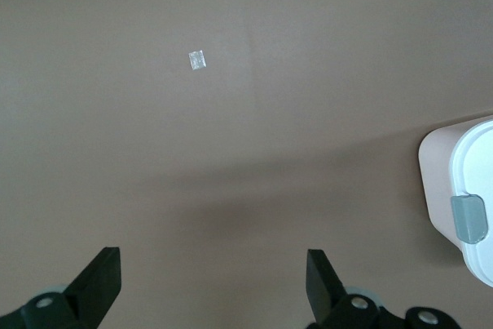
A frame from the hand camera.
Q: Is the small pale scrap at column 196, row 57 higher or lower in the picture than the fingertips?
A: higher
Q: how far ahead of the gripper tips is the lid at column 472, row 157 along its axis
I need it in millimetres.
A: 242mm
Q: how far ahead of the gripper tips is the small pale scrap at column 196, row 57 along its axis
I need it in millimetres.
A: 390mm
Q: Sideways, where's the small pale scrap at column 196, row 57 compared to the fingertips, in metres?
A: left 0.055m
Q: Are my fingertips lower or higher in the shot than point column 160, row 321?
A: higher
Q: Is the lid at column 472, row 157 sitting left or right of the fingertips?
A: right
